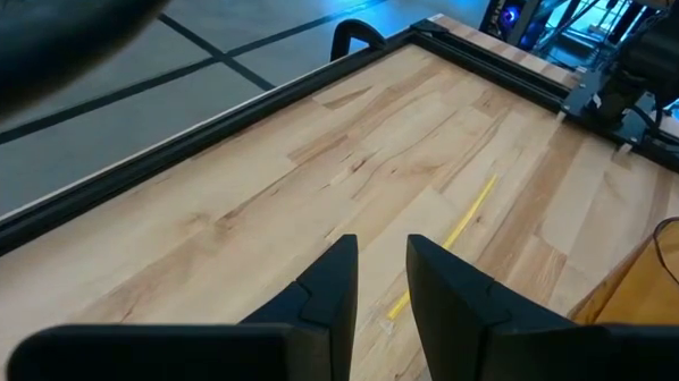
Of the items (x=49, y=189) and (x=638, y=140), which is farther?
(x=49, y=189)

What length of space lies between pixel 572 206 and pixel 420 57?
392 millimetres

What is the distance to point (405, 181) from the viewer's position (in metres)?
0.465

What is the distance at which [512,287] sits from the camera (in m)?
0.379

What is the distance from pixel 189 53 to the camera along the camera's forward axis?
7.236 feet

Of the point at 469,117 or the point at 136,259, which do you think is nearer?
the point at 136,259

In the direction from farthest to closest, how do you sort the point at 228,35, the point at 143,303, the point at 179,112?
1. the point at 228,35
2. the point at 179,112
3. the point at 143,303

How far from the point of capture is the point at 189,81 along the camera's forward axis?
202.7cm

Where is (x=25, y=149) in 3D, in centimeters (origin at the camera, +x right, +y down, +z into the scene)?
(-129.5, -17.1, 154.5)

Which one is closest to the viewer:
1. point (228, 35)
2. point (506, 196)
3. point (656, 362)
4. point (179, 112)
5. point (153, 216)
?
point (656, 362)

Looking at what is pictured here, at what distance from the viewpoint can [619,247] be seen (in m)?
0.436

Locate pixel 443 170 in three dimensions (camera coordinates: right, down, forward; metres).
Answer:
(0.140, -0.027, 0.490)

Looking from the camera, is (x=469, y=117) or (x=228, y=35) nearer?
(x=469, y=117)

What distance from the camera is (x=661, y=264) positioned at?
0.214 meters

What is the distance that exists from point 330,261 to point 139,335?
2.07 inches

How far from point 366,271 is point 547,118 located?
460 millimetres

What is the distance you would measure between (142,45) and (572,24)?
10.350 ft

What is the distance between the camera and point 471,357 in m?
0.064

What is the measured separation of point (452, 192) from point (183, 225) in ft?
1.040

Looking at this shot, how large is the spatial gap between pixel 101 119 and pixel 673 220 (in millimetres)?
2021

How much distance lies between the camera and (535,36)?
2446mm

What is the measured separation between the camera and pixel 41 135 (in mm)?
1606

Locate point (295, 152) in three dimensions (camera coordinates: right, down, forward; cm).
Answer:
(-5.6, -4.9, 47.6)
